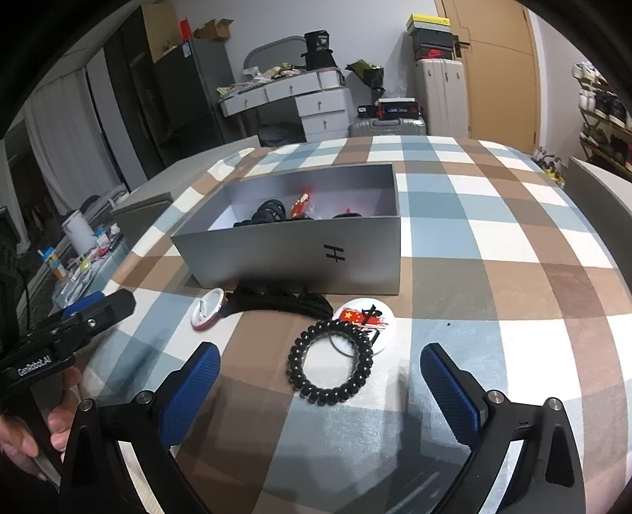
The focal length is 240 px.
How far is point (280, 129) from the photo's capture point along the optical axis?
68.96 inches

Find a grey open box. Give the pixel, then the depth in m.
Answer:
(292, 257), 0.164 m

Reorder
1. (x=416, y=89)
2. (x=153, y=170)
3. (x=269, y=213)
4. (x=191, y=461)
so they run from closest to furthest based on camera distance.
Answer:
(x=191, y=461), (x=269, y=213), (x=416, y=89), (x=153, y=170)

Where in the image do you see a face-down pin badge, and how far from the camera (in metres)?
(207, 308), 0.189 metres

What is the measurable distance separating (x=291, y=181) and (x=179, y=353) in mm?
187

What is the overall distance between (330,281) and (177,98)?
2.295 m

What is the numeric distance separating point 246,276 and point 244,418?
109mm

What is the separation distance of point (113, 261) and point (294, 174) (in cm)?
80.3

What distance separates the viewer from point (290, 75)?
1.286 meters

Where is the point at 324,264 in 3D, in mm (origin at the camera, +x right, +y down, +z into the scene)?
(2, -7, 163)

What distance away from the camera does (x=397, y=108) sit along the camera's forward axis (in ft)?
3.655

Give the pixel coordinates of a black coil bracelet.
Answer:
[331, 366]

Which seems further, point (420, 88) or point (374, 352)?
point (420, 88)

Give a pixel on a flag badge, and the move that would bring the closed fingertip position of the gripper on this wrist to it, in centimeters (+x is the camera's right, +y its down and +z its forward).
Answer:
(365, 320), offset (2.7, -0.7, 2.2)

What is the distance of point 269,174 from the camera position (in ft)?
1.436

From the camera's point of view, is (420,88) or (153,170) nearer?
(420,88)

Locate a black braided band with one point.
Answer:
[277,303]

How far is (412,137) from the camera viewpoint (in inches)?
18.46

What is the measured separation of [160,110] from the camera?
153.9 centimetres

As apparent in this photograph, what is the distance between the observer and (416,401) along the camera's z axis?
0.371 ft

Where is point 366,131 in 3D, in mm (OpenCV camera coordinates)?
(261, -845, 1246)

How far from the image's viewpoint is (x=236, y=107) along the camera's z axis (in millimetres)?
1474
